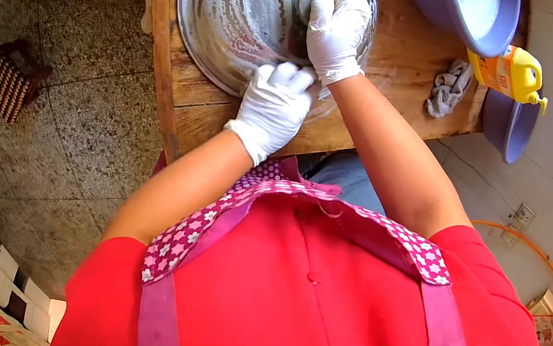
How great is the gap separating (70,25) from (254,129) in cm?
107.2

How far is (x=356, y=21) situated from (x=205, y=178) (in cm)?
25.4

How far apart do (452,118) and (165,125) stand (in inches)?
27.79

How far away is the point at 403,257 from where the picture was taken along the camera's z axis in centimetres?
14.5

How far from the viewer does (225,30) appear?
10.57 inches

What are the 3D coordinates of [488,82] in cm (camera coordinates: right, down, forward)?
(57.8, -21.7, 46.9)

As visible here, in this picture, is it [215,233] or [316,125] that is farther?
[316,125]

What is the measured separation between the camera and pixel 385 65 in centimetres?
42.7

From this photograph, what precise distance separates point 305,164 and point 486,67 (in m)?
0.617

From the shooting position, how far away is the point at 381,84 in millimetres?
444

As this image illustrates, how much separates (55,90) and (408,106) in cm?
138.3

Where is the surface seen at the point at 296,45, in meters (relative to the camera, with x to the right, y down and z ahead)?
(0.028, -0.165, 0.298)

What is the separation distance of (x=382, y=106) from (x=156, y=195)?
10.62 inches

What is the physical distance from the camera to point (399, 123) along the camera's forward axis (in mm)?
255

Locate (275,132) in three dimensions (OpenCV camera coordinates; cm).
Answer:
(-0.2, -5.0, 31.5)

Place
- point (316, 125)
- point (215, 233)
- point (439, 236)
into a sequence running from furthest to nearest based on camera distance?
point (316, 125), point (439, 236), point (215, 233)

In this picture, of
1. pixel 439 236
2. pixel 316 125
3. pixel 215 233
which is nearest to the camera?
pixel 215 233

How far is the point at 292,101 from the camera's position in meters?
0.291

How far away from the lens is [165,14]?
0.279 metres

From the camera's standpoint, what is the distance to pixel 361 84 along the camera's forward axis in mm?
267

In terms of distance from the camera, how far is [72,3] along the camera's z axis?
61.6 centimetres

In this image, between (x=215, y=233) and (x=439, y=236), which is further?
(x=439, y=236)
